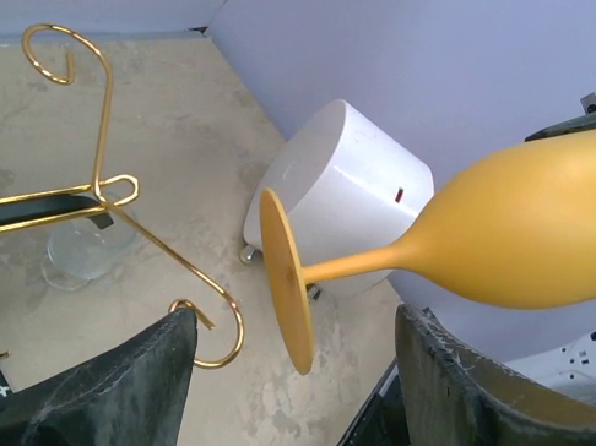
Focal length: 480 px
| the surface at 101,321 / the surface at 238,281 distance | 21 centimeters |
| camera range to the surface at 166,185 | 70 centimeters |
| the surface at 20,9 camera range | 65 centimeters |
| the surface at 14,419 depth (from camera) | 7 centimeters |
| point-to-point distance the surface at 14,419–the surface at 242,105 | 89 centimeters |
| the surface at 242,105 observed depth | 92 centimeters |
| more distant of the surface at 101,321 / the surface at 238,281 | The surface at 238,281 |
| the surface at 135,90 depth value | 76 centimeters |
